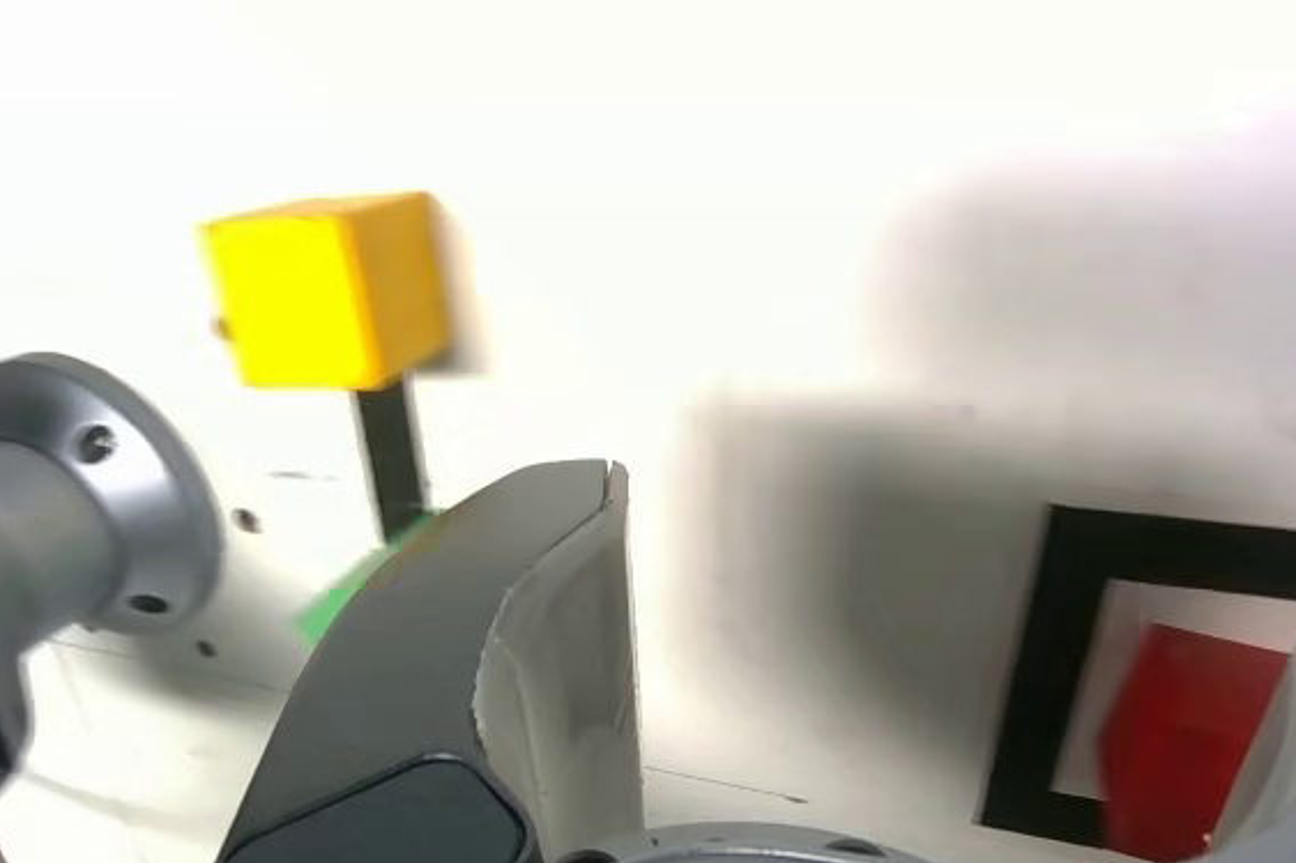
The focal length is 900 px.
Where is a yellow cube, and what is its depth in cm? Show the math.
Pixel: (330, 286)
Edge pixels: (224, 312), (440, 279)
Size in the image = √((440 - 224)² + (312 - 279)²) = 219 px
Real size ≈ 5.3 cm
Distance from the camera = focal length · real size / size in the image = 900 · 5.3 / 219 = 21.8 cm
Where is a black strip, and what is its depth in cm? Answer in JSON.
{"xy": [397, 484], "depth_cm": 27.5}
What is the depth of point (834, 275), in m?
0.206
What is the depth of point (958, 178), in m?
0.188
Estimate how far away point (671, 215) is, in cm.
21.1
